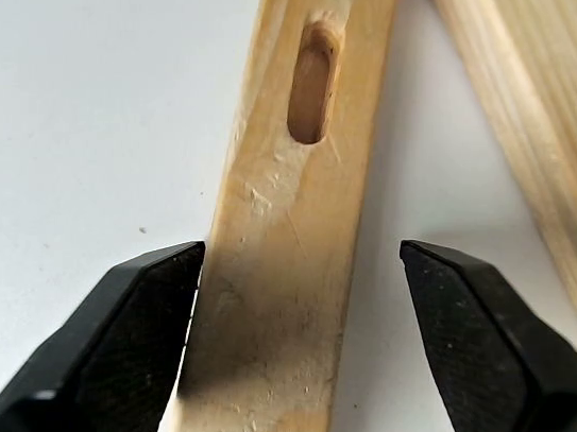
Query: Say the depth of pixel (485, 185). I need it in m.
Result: 0.117 meters
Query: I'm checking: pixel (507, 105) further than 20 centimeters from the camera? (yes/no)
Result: No
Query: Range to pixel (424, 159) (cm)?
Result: 11.5 centimeters
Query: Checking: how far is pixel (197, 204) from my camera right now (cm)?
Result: 10.9 centimeters
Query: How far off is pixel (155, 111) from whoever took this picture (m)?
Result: 0.112 meters
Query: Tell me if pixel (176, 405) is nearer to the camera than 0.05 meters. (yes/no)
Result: No
